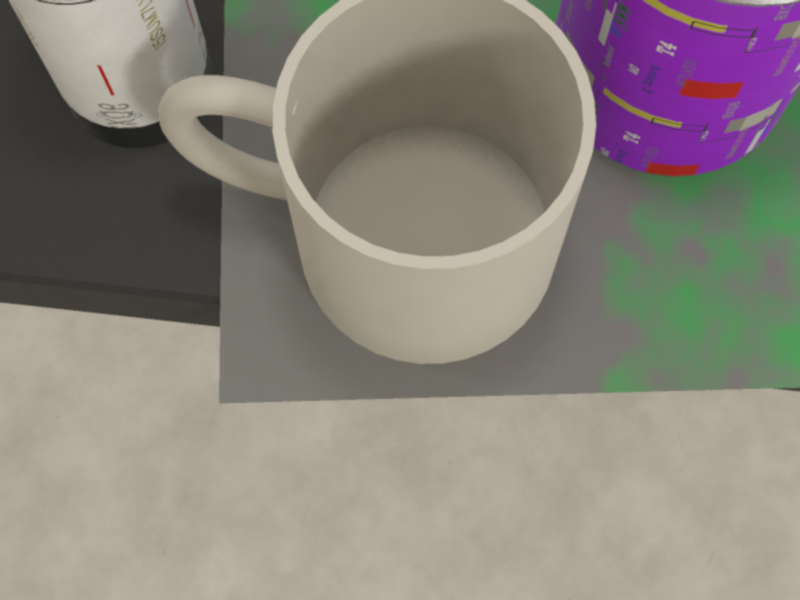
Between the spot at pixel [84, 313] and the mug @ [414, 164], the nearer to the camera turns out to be the mug @ [414, 164].
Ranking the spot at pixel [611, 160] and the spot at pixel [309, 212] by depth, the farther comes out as the spot at pixel [611, 160].
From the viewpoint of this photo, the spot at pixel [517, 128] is 38.2 centimetres away.
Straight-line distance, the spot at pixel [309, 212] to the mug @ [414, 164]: 9.9 centimetres.
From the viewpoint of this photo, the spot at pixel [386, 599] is 117.9 centimetres away.
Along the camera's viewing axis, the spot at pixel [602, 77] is 36.5 centimetres out.
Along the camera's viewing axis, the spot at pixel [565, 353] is 38.9 centimetres out.
